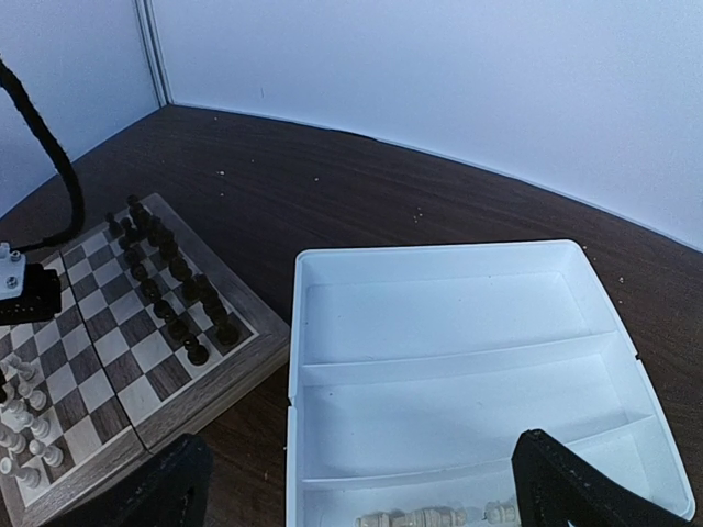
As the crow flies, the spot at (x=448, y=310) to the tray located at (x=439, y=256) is 0.048 m.
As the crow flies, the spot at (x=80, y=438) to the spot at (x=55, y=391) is 0.056 m.
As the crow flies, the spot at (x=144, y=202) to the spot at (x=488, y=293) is 0.402 m.
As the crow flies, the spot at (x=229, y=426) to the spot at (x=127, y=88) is 0.763 m.
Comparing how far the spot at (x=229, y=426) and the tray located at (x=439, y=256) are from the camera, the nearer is the spot at (x=229, y=426).
